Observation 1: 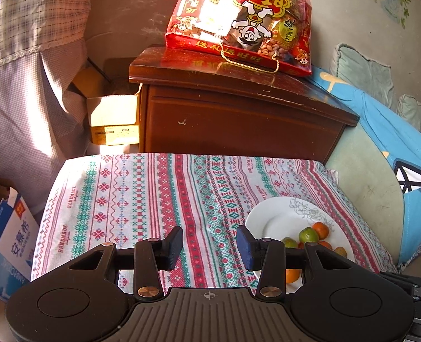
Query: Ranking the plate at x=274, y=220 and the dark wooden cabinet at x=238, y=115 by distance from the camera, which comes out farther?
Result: the dark wooden cabinet
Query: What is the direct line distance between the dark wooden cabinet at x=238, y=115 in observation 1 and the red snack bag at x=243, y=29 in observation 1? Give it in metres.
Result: 0.256 metres
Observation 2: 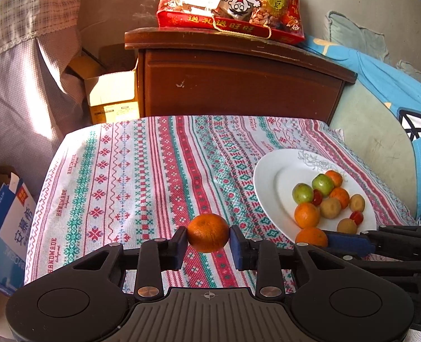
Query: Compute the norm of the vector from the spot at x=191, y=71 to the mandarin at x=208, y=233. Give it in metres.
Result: 0.294 metres
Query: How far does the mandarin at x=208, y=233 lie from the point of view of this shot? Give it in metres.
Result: 0.133 metres
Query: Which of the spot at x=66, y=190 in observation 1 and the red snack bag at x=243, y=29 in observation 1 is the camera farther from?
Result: the red snack bag at x=243, y=29 in observation 1
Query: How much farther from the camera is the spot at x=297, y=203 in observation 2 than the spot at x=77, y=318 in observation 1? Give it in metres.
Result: 0.209 metres
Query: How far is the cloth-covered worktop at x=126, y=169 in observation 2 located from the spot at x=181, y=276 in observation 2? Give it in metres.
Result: 0.164 metres
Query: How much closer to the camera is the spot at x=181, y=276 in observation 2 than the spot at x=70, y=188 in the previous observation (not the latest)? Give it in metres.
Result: 0.099 metres
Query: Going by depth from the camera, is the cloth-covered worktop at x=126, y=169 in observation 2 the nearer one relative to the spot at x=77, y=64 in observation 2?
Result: yes
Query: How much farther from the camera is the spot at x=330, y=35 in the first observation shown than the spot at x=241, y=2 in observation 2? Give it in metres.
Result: 0.207 metres
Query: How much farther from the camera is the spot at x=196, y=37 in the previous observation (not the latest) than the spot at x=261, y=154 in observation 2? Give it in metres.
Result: 0.118 metres
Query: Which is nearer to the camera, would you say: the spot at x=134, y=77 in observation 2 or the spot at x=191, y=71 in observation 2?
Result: the spot at x=191, y=71 in observation 2
